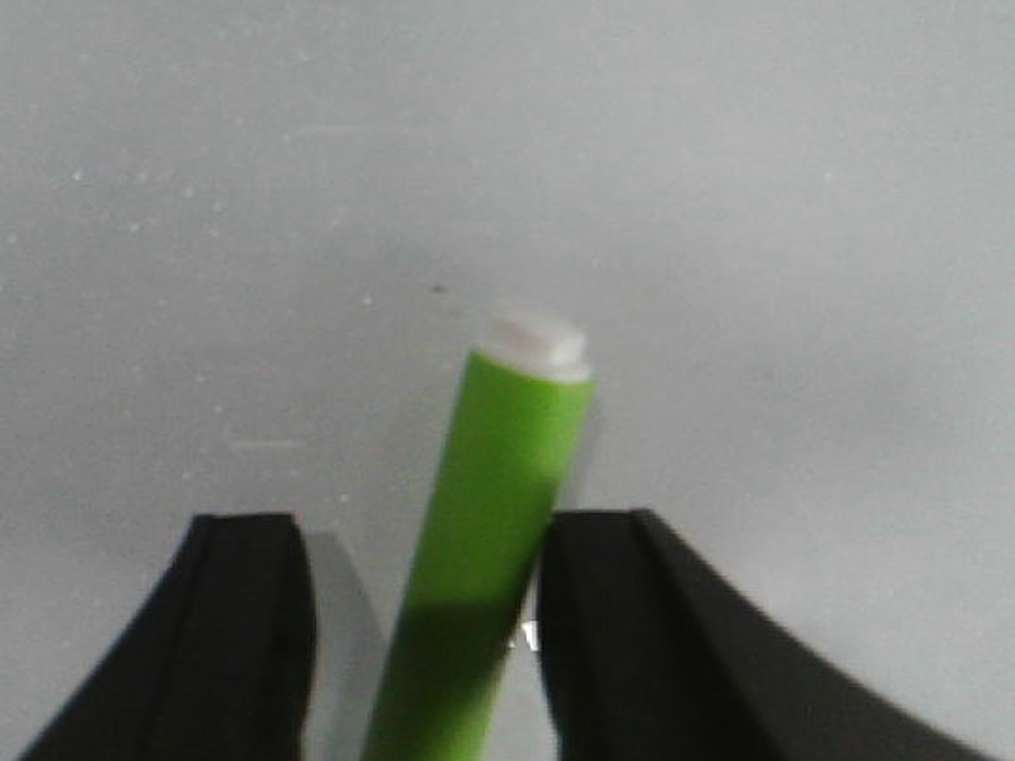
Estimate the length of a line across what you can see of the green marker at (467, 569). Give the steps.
Physical size ≈ 1.3 cm
Opposite edges: (416, 555), (525, 586)
Apparent size = √((525 - 416)² + (586 - 555)²) = 113 px
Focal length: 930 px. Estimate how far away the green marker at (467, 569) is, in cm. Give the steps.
Distance = focal length · physical size / apparent size = 930 · 1.3 / 113 = 10.7 cm
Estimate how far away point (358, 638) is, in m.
0.12
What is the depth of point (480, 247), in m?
0.12
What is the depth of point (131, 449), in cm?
12.1
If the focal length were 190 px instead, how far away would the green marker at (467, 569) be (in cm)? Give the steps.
Distance = focal length · physical size / apparent size = 190 · 1.3 / 113 = 2.2 cm
